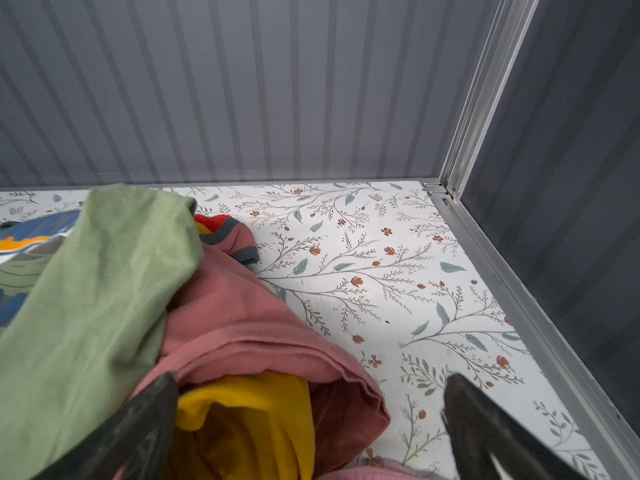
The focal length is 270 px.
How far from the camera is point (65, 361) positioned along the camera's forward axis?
118mm

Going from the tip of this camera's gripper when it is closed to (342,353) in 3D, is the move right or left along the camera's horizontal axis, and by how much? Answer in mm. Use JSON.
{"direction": "right", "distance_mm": 19}

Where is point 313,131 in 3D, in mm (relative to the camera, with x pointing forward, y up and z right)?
(491, 187, -14)

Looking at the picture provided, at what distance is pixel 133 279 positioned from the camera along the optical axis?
152 millimetres

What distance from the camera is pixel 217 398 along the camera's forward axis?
0.392 feet

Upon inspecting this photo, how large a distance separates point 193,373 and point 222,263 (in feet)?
0.41

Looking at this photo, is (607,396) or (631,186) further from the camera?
(607,396)

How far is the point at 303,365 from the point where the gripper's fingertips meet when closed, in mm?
68

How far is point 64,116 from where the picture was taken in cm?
44.0

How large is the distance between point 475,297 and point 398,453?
0.637 ft

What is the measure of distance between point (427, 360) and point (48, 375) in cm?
28.5

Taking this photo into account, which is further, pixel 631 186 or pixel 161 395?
pixel 631 186

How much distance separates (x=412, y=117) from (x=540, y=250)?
0.924 ft

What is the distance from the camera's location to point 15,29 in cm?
36.2

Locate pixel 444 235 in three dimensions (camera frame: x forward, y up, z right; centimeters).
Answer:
(41.4, 0.7, 18.6)

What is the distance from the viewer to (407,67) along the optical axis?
43.5 centimetres

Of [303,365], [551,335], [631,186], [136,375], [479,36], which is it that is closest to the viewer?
[136,375]

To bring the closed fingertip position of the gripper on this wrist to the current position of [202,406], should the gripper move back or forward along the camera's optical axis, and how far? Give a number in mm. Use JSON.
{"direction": "forward", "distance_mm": 26}

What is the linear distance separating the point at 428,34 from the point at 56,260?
0.51 meters

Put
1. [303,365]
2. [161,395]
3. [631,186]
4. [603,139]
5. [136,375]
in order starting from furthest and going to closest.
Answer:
[603,139] > [631,186] > [303,365] > [136,375] > [161,395]

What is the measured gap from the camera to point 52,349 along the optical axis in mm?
124

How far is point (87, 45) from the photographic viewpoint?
0.38 metres

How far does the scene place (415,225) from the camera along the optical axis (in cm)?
43.1

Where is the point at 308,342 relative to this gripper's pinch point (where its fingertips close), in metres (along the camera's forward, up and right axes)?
(0.064, -0.008, -0.003)

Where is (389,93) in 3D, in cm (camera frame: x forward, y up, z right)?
(45.8, 23.5, 11.6)

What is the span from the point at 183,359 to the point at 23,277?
0.364 feet

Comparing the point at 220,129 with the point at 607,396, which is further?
the point at 220,129
